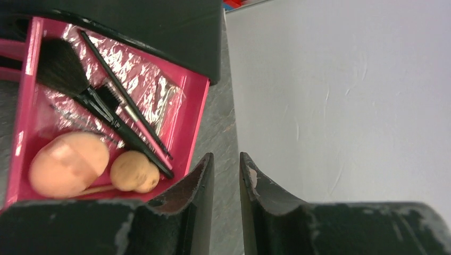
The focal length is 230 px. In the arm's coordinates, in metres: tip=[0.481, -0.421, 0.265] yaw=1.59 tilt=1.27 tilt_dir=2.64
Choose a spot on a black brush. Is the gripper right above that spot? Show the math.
Black brush: at (61, 75)
Where the gripper would land: (108, 155)
Error right in the image: about -0.055 m
Error up in the image: about 0.057 m
Image right, in the arm's axes = (cos(yaw), sin(yaw)) = (cos(1.59), sin(1.59)) = (-0.019, 1.000)
Image up, in the arm's axes = (-sin(yaw), cos(yaw)) = (-1.000, -0.019)
Move = error right * image right + error up * image up = -0.055 * (-0.019, 1.000) + 0.057 * (-1.000, -0.019) = (-0.056, -0.056) m
New position = tip + move = (0.481, -0.421) + (-0.056, -0.056) = (0.425, -0.477) m
Length of the move = sqrt((-0.056)^2 + (-0.056)^2) = 0.079 m
Lined up (within 0.02 m)? 0.079 >= 0.02, so no
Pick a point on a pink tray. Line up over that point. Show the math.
Pink tray: at (193, 82)
Where the gripper would land: (108, 155)
Error right in the image: about 0.080 m
Error up in the image: about 0.084 m
Image right, in the arm's axes = (cos(yaw), sin(yaw)) = (cos(1.59), sin(1.59)) = (-0.019, 1.000)
Image up, in the arm's axes = (-sin(yaw), cos(yaw)) = (-1.000, -0.019)
Move = error right * image right + error up * image up = 0.080 * (-0.019, 1.000) + 0.084 * (-1.000, -0.019) = (-0.086, 0.078) m
New position = tip + move = (0.481, -0.421) + (-0.086, 0.078) = (0.395, -0.343) m
Length of the move = sqrt((-0.086)^2 + 0.078^2) = 0.116 m
Already lined up (within 0.02 m)? 0.116 >= 0.02, so no
